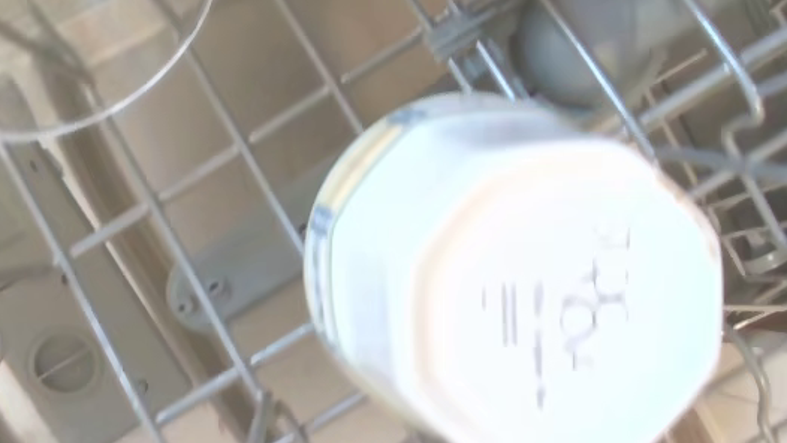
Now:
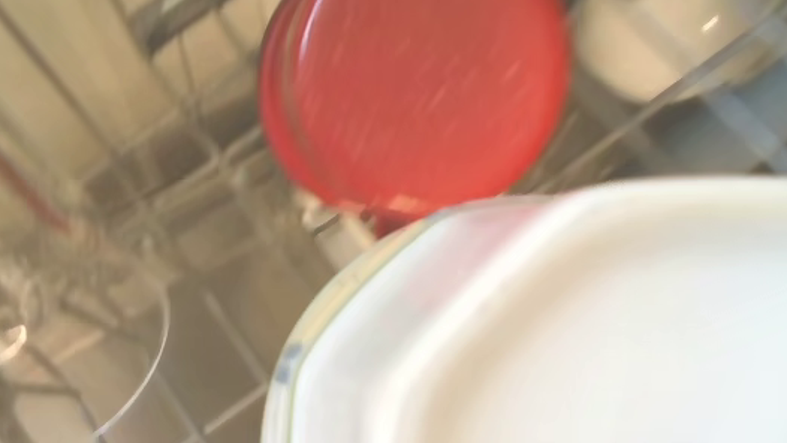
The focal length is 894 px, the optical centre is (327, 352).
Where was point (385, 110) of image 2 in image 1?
out of view
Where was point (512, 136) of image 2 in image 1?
out of view
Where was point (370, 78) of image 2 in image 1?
out of view
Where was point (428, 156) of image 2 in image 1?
out of view
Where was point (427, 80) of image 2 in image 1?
out of view
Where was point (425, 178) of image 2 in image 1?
out of view
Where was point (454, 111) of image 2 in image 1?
out of view
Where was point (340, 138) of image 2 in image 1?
out of view
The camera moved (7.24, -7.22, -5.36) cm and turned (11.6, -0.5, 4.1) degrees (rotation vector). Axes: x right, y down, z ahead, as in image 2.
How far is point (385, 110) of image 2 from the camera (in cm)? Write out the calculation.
Same point in image 1: out of view, so can't triangulate
Depth ~ 25.6 cm
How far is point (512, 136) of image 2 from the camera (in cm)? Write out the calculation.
Same point in image 1: out of view, so can't triangulate
Depth ~ 26.0 cm
